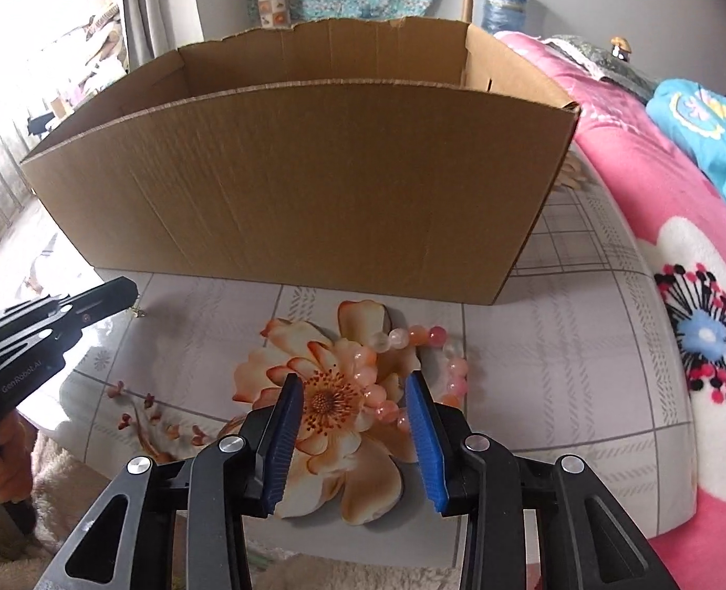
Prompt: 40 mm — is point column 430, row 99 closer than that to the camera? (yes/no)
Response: No

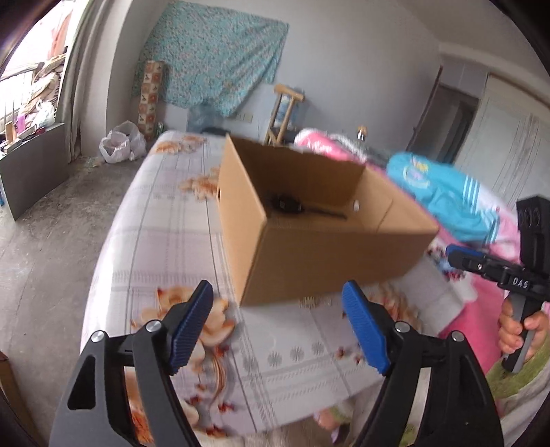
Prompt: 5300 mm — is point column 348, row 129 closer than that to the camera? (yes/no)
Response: Yes

